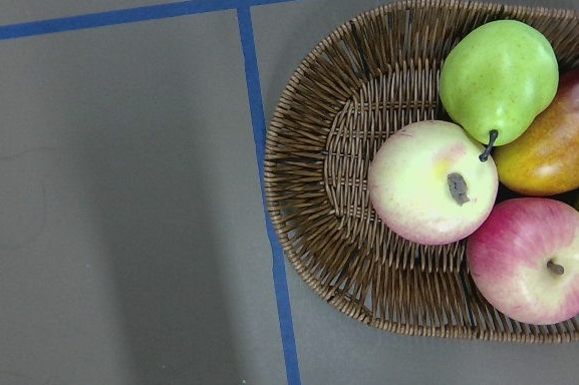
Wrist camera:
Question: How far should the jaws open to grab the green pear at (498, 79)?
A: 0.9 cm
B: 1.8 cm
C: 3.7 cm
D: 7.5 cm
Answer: D

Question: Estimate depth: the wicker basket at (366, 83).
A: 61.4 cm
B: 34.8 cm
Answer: B

